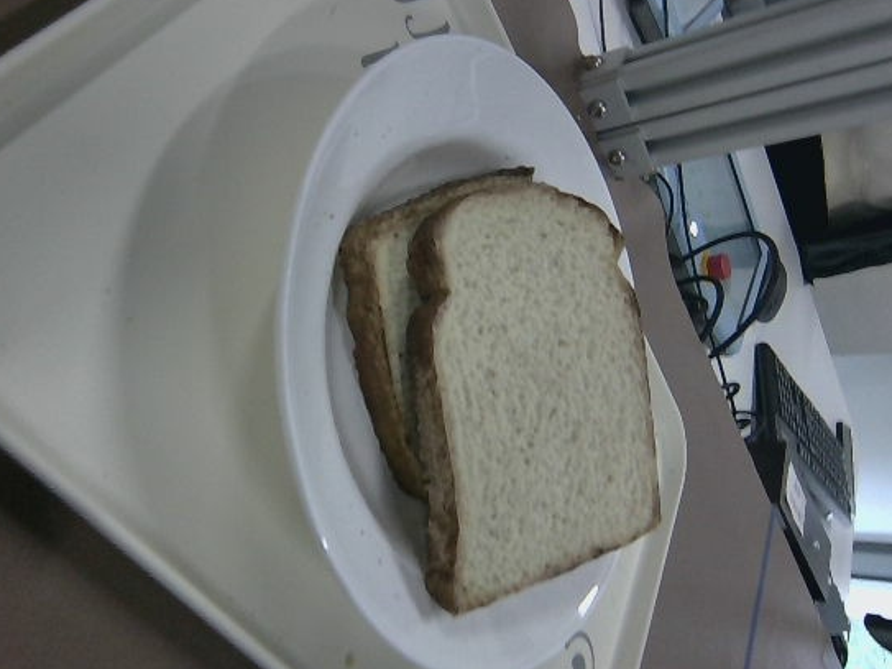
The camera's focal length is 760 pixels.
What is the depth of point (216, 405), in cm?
20.1
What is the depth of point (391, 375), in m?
0.23
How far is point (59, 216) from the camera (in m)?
0.17
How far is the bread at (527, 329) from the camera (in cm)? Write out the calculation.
Actual size ≈ 13.2 cm
Edges: (517, 186), (545, 577)
Apparent size = √((545 - 517)² + (577 - 186)²) = 392 px
Depth = focal length · actual size / apparent size = 760 · 13.2 / 392 = 25.6 cm
